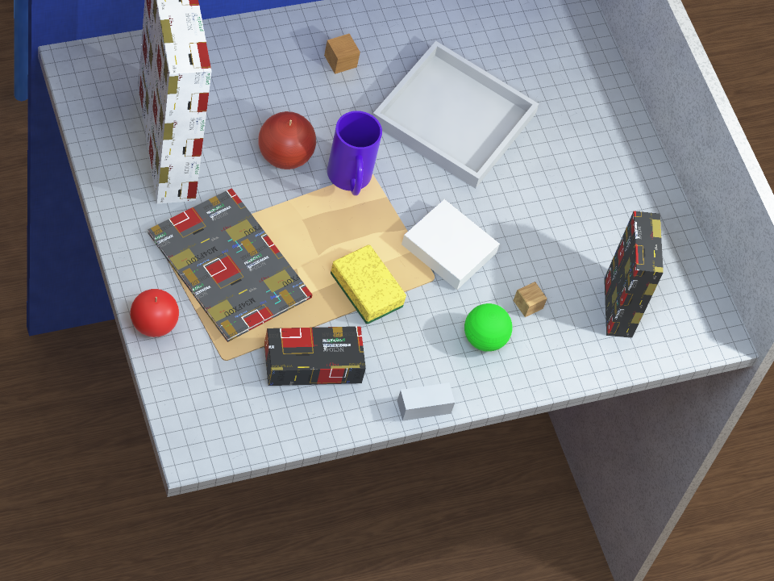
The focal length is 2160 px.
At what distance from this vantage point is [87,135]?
3.102 meters

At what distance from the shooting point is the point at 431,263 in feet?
10.015

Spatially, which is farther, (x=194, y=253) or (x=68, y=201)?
(x=68, y=201)

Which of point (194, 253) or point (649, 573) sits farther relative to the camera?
point (649, 573)

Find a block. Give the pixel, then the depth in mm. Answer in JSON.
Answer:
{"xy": [342, 53], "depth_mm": 3198}

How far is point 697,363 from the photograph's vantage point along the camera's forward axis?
120.03 inches

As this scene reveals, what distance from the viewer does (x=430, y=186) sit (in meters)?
3.142

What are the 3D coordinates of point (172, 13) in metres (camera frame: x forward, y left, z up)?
(2.852, 0.284, 0.366)

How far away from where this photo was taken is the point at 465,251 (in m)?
3.055

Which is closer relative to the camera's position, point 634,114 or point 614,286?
point 614,286

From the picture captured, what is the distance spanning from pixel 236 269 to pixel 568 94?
2.009ft

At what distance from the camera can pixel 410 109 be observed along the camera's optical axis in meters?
3.206

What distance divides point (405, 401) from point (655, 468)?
0.743 meters

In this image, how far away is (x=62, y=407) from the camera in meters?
3.814

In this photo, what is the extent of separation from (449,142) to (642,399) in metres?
0.607

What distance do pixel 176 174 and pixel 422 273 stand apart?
37.4 cm

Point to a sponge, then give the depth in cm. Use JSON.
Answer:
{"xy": [368, 284], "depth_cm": 299.8}

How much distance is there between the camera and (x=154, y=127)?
300.7 cm

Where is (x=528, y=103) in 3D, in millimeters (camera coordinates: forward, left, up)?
(3219, -211, 278)
